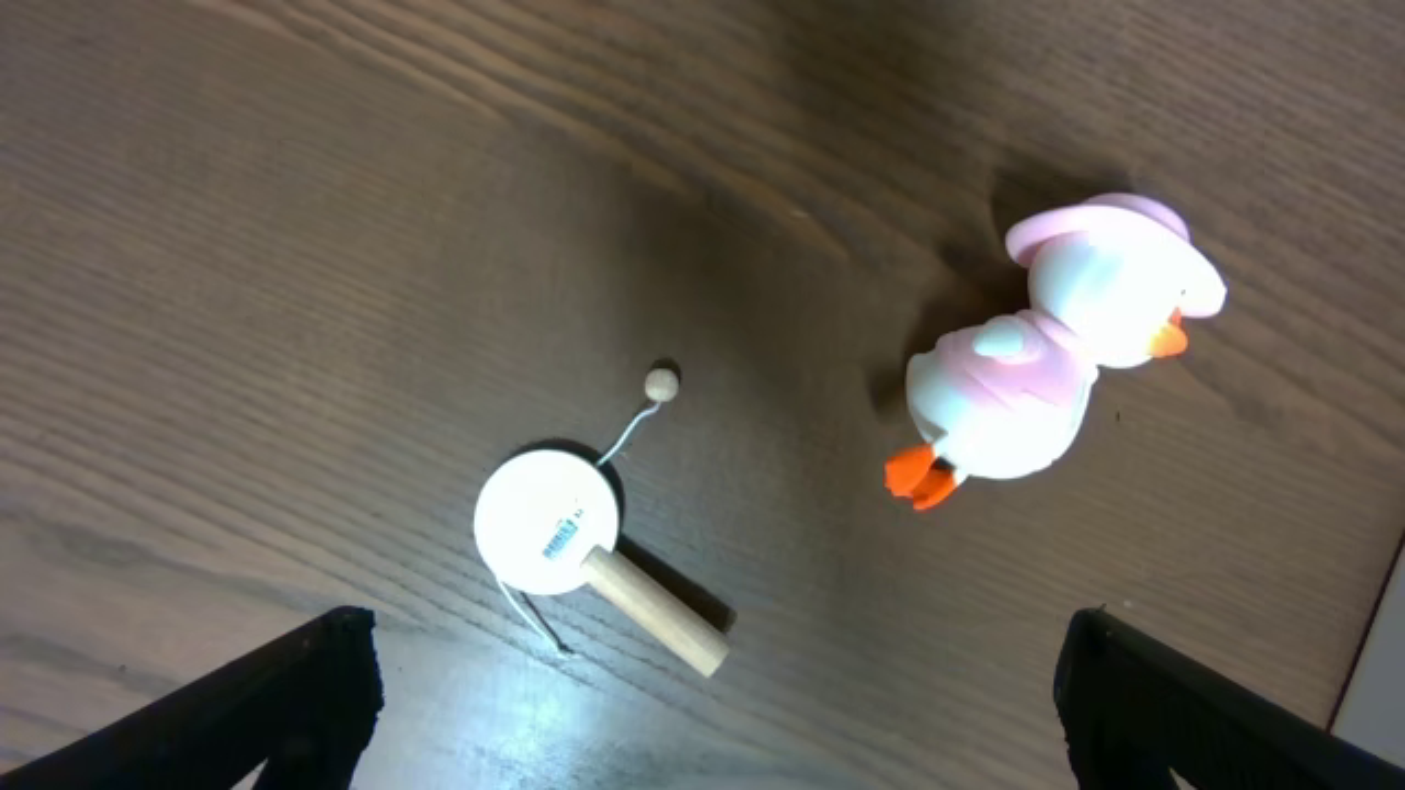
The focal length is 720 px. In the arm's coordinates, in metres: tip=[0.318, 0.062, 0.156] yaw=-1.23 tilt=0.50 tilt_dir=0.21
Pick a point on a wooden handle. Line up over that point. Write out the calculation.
Wooden handle: pixel (622, 582)
Going straight down, the gripper lands at: (671, 506)
Error right in the picture ≈ -0.017 m
Error up in the picture ≈ -0.025 m
Picture right, in the arm's axes = (cos(yaw), sin(yaw)) = (cos(-1.23), sin(-1.23)) = (0.334, -0.942)
Picture up, in the arm's axes = (-sin(yaw), cos(yaw)) = (0.942, 0.334)
Move = error right · picture right + error up · picture up = -0.017 · (0.334, -0.942) + (-0.025) · (0.942, 0.334) = (-0.029, 0.008) m
Target = tip + move = (0.318, 0.062) + (-0.029, 0.008) = (0.289, 0.070) m
Length of the move = √((-0.029)² + 0.008²) = 0.030 m
Lined up before moving (within 0.02 m)? 0.030 ≥ 0.02, so no
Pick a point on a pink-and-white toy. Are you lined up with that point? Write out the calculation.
Pink-and-white toy: pixel (1125, 277)
Going straight down, the gripper lands at: (671, 506)
Error right in the picture ≈ 0.137 m
Error up in the picture ≈ 0.076 m
Picture right, in the arm's axes = (cos(yaw), sin(yaw)) = (cos(-1.23), sin(-1.23)) = (0.334, -0.942)
Picture up, in the arm's axes = (-sin(yaw), cos(yaw)) = (0.942, 0.334)
Move = error right · picture right + error up · picture up = 0.137 · (0.334, -0.942) + 0.076 · (0.942, 0.334) = (0.117, -0.104) m
Target = tip + move = (0.318, 0.062) + (0.117, -0.104) = (0.435, -0.042) m
Length of the move = √(0.117² + (-0.104)²) = 0.157 m
Lined up (within 0.02 m)? 0.157 ≥ 0.02, so no
